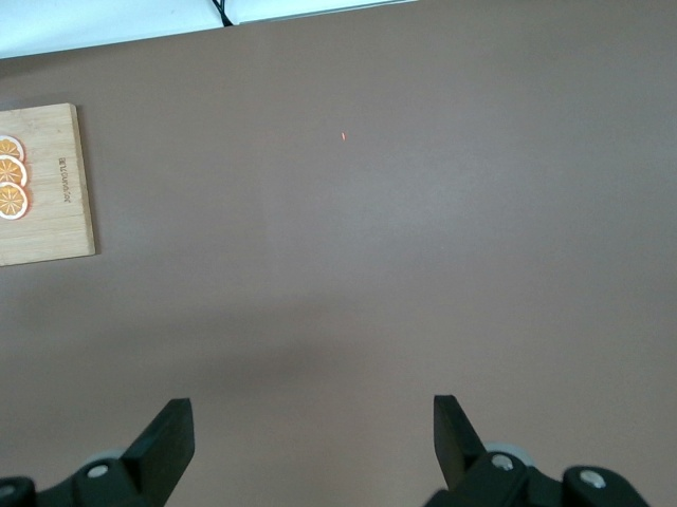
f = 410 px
| camera range to the point at (166, 61) | 64.0 cm |
| distance camera to the point at (337, 63) | 63.1 cm |
| camera depth of the point at (385, 330) | 63.9 cm |
| the point at (73, 108) z-depth | 63.9 cm |
| distance the point at (79, 485) to the point at (73, 108) | 71.0 cm |
| viewer distance to the point at (343, 261) | 63.9 cm |
| the point at (79, 485) camera depth | 9.9 cm |
| spatial distance the point at (343, 261) to the point at (166, 61) | 42.1 cm |
